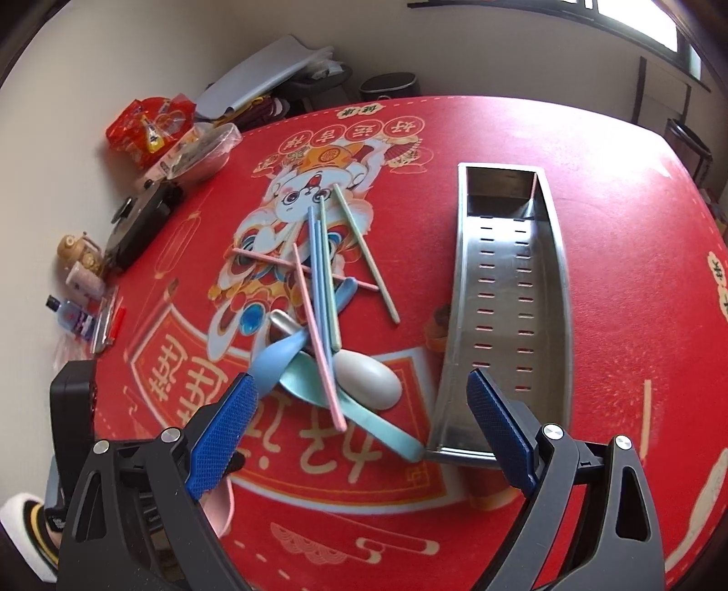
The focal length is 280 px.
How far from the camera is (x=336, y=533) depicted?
0.172 metres

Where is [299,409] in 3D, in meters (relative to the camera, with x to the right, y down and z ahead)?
(-0.053, 0.096, 0.235)

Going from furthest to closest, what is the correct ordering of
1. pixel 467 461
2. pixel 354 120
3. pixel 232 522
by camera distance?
pixel 354 120
pixel 232 522
pixel 467 461

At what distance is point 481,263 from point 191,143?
0.731 meters

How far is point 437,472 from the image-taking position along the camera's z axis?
0.178 metres

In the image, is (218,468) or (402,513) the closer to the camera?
(218,468)

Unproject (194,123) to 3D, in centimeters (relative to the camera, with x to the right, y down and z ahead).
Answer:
(-51.8, -56.0, 63.7)

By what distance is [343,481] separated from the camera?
19.4 cm

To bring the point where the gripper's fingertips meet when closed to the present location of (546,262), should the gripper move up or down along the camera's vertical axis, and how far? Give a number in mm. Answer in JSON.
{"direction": "up", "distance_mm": 74}

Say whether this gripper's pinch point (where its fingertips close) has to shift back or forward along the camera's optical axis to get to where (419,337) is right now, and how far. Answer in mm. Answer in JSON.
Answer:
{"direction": "forward", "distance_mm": 105}

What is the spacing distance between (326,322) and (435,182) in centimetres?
21.6

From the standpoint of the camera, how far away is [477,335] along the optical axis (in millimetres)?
218

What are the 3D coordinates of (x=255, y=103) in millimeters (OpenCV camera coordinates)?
(-338, -644, 700)

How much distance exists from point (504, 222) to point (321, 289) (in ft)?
0.670

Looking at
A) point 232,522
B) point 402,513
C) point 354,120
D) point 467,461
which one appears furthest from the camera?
point 354,120

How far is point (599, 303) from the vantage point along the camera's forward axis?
19.1 cm

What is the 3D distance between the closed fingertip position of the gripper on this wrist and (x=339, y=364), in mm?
102

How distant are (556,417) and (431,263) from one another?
180 millimetres

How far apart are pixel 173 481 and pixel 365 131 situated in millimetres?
515

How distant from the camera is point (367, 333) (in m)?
0.251

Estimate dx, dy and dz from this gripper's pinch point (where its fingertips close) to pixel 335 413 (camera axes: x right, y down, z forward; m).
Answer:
(-0.019, 0.049, 0.074)

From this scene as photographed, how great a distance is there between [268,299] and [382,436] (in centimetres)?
19.2

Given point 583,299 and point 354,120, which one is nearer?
point 583,299

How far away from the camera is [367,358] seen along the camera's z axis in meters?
0.226

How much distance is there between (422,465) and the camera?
184mm

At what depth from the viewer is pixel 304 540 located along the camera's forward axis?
17.3 centimetres
